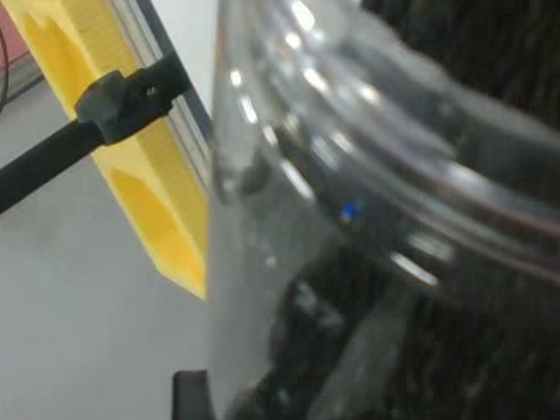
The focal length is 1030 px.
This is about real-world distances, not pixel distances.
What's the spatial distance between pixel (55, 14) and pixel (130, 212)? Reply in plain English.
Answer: ~20.3 cm
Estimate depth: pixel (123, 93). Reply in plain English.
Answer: Approximately 56.7 cm.
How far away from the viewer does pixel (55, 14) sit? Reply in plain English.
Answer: Depth: 71.1 cm.
